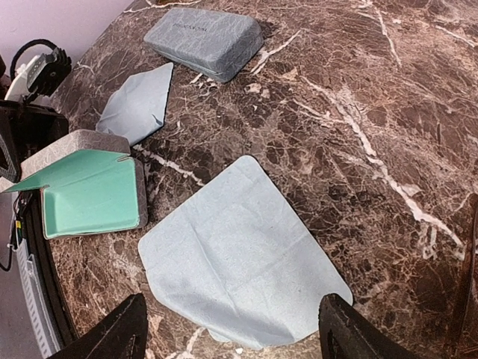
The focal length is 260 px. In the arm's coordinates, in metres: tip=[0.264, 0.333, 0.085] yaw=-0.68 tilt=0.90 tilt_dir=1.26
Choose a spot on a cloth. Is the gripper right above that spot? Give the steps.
Cloth: pixel (233, 261)
Where the gripper would land: (279, 295)
Error right in the picture ≈ -0.034 m
Error up in the picture ≈ 0.024 m
Picture right, in the arm's axes = (cos(yaw), sin(yaw)) = (cos(-0.68), sin(-0.68)) = (0.778, -0.629)
Picture up, in the arm's axes = (-sin(yaw), cos(yaw)) = (0.629, 0.778)
Move = error right × picture right + error up × picture up = -0.034 × (0.778, -0.629) + 0.024 × (0.629, 0.778) = (-0.011, 0.040) m
Goal = tip + move = (0.264, 0.333) + (-0.011, 0.040) = (0.253, 0.373) m
Distance to move = √((-0.011)² + 0.040²) = 0.041 m
Lined up (within 0.02 m)? 0.041 ≥ 0.02, so no
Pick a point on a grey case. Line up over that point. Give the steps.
Grey case: pixel (214, 43)
Where the gripper would land: (279, 295)
Error right in the picture ≈ -0.036 m
Error up in the picture ≈ 0.213 m
Picture right, in the arm's axes = (cos(yaw), sin(yaw)) = (cos(-0.68), sin(-0.68)) = (0.778, -0.629)
Picture up, in the arm's axes = (-sin(yaw), cos(yaw)) = (0.629, 0.778)
Move = error right × picture right + error up × picture up = -0.036 × (0.778, -0.629) + 0.213 × (0.629, 0.778) = (0.106, 0.188) m
Goal = tip + move = (0.264, 0.333) + (0.106, 0.188) = (0.370, 0.521) m
Distance to move = √(0.106² + 0.188²) = 0.216 m
Lined up before the move (within 0.02 m)? 0.216 ≥ 0.02, so no
